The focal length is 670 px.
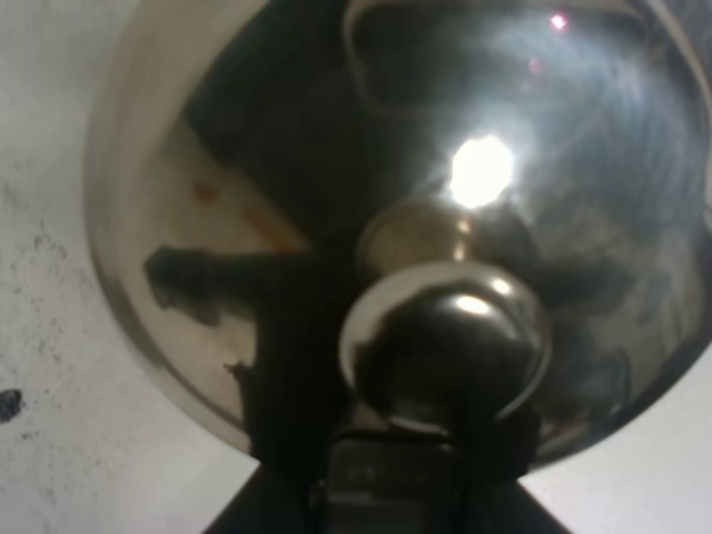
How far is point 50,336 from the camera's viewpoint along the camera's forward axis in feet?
0.582

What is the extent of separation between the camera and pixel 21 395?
0.590 feet

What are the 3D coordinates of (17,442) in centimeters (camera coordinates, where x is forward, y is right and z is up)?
(18.2, -9.2, -4.5)

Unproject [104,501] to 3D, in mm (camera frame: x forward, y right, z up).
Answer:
(185, -70, -62)

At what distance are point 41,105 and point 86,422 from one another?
8.2 cm

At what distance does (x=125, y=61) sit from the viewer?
166 mm

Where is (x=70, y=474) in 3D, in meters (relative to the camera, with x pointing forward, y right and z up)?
(0.183, -0.078, -0.054)

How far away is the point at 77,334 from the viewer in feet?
0.582

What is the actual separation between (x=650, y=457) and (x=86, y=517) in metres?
0.155

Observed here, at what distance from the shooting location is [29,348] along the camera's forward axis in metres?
0.178

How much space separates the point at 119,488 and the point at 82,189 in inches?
3.17

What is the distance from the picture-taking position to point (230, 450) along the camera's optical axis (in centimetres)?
18.3

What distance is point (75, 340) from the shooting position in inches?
7.00

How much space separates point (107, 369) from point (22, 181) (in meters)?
0.052

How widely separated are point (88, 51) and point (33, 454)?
0.348ft

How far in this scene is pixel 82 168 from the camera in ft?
0.561

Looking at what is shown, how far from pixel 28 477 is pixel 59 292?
0.052 meters

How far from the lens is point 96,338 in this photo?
178 mm
